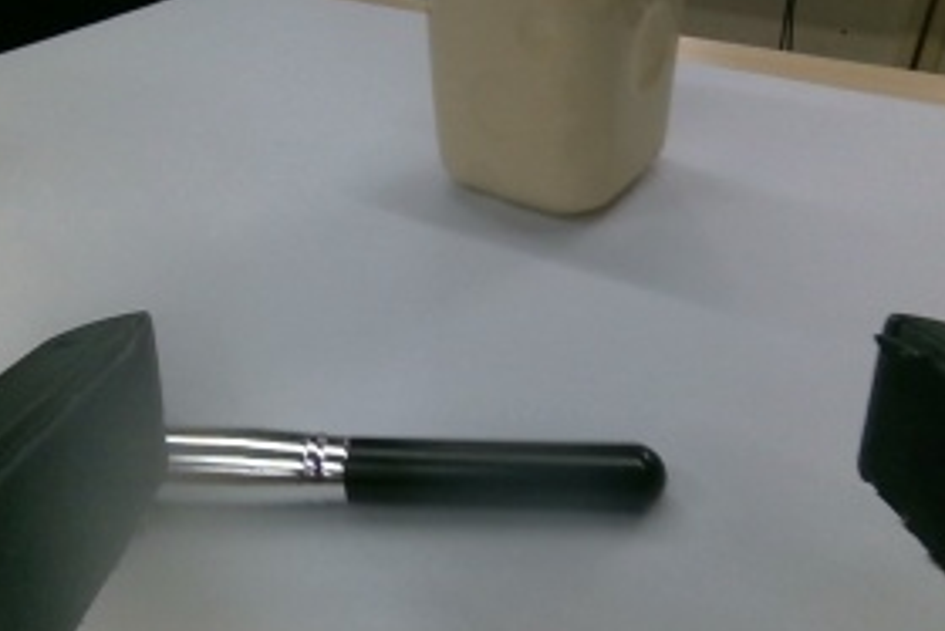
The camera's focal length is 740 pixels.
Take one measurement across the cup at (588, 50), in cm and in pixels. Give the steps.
Actual span ~ 9.6 cm
Endpoints: (430, 50), (676, 50)
Apparent span = 676 - 430 = 246 px
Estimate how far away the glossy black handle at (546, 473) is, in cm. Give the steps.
Actual span ~ 7.8 cm
Endpoints: (345, 470), (662, 476)
Apparent span = sqrt((662 - 345)**2 + (476 - 470)**2) = 317 px
Depth = focal length * actual span / apparent span = 740 * 7.8 / 317 = 18.2 cm
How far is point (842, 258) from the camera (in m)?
0.263
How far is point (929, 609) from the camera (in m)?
0.159
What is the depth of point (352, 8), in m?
0.560
